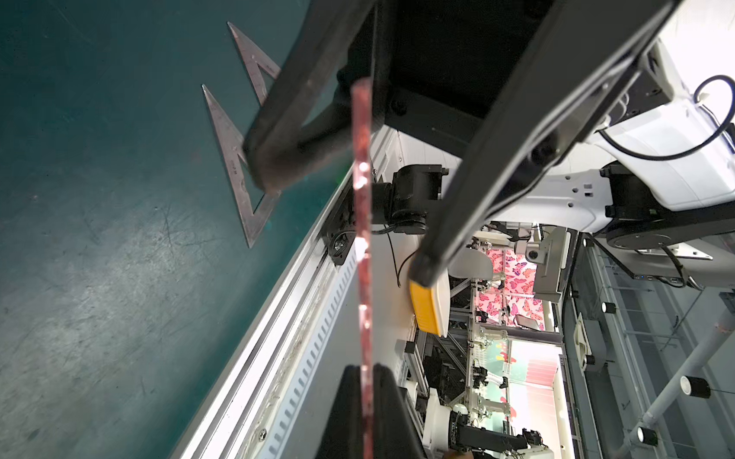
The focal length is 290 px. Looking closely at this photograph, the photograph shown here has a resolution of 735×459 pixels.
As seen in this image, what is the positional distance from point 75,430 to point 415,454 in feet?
0.69

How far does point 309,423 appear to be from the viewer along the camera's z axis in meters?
0.37

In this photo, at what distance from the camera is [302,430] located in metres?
0.36

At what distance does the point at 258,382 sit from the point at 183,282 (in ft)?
0.43

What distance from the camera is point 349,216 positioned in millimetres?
436

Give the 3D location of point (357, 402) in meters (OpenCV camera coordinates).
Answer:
(-0.003, 0.043, 0.078)

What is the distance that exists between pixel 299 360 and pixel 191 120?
0.870 ft

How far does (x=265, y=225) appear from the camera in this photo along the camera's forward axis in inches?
11.64

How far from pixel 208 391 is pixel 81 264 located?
0.438ft

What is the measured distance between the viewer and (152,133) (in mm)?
197

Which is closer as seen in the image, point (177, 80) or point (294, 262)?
point (177, 80)

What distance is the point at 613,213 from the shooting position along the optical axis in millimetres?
336

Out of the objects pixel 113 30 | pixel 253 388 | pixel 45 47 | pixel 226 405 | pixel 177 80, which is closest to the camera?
pixel 45 47

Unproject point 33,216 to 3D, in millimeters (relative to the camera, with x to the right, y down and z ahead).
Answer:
(-169, -6, 147)

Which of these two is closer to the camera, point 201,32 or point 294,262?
point 201,32

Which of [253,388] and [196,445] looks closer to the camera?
[196,445]

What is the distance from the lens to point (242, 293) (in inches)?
10.70

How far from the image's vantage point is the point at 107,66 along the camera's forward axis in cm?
17.3

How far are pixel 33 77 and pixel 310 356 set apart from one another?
0.33 meters

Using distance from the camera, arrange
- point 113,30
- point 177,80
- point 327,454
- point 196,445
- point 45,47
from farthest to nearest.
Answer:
point 196,445 > point 177,80 > point 113,30 > point 45,47 > point 327,454

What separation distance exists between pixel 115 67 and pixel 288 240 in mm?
197

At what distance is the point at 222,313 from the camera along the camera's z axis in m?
0.25

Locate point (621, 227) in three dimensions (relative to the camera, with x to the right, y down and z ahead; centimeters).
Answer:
(30.5, -0.3, 34.5)
